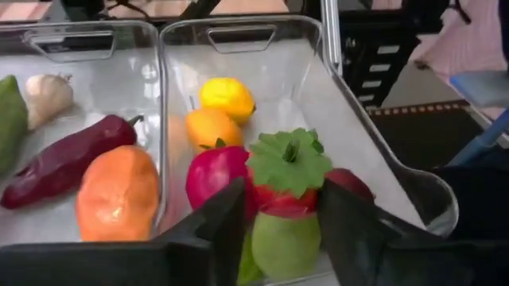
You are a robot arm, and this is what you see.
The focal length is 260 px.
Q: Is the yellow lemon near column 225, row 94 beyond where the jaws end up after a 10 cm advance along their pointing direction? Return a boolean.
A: true
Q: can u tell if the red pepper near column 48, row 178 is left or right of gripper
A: left
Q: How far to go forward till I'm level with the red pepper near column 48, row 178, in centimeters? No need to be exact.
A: roughly 10 cm
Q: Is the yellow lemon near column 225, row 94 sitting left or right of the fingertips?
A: left
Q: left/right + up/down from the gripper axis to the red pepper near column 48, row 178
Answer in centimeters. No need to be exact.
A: left: 19 cm, down: 5 cm
